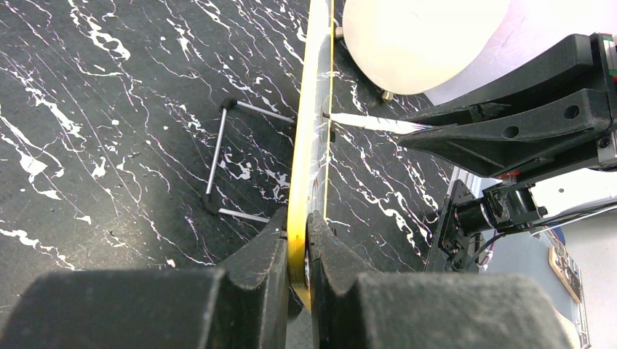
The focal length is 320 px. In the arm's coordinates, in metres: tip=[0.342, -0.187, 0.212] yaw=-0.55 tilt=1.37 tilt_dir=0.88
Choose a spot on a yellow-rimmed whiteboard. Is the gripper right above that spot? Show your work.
Yellow-rimmed whiteboard: at (311, 145)
Spot straight below the gripper: (179, 271)
Offset right in the picture ≈ -0.012 m (measured parallel to the ground, though from here the point appears right of the landing spot)
Offset up in the picture ≈ 0.020 m
Picture right, in the arm's axes = (cos(yaw), sin(yaw)) = (cos(-0.55), sin(-0.55)) = (0.853, -0.523)
Picture up, in the arm's axes = (-sin(yaw), cos(yaw)) = (0.523, 0.853)
Move = offset right × picture right + offset up × picture up = -0.012 × (0.853, -0.523) + 0.020 × (0.523, 0.853) = (0.000, 0.023) m
New position = tip + move = (0.342, -0.187) + (0.000, 0.023) = (0.342, -0.164) m
Distance to move = √(0.000² + 0.023²) = 0.023 m
Lined up (within 0.02 m)? 0.023 ≥ 0.02, so no
